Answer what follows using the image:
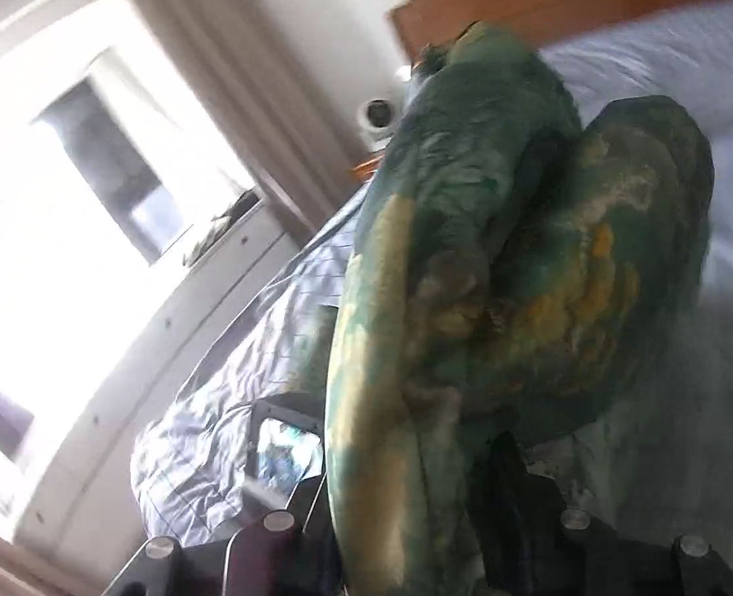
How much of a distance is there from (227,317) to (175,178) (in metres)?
1.328

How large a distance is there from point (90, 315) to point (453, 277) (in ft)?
10.291

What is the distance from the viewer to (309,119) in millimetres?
2263

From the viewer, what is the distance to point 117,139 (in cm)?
250.1

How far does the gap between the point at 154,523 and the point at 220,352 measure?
47.0 centimetres

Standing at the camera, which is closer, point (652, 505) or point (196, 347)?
point (652, 505)

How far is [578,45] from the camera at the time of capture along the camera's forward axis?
1.058m

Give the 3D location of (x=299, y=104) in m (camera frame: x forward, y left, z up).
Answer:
(2.230, 0.427, 1.154)

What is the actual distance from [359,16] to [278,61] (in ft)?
1.949

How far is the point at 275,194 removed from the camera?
2190mm

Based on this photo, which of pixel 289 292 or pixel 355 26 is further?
pixel 355 26

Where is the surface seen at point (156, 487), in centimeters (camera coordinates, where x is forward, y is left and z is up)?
(63.4, 40.8, -33.8)

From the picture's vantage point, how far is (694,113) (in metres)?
0.570

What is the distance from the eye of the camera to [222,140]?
7.013 ft

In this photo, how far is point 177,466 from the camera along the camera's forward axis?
2.148ft

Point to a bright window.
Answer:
[20,213]

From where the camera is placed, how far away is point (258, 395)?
0.669 metres

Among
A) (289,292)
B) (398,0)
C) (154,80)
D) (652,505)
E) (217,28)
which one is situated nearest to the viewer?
(652,505)

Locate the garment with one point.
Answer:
(482,279)
